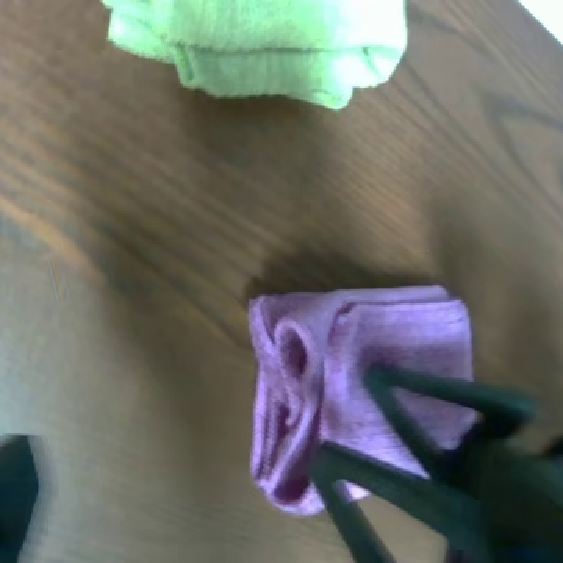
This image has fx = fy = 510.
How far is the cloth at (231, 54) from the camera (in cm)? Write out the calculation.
Physical span ≈ 15.0 cm
Edge pixels: (135, 54), (401, 54)
Apparent span = 401 − 135 = 266 px
Depth = focal length × physical span ÷ apparent span = 510 × 15.0 ÷ 266 = 28.8 cm
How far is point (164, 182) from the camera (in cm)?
27.8
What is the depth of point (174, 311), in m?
0.275
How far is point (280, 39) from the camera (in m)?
0.259
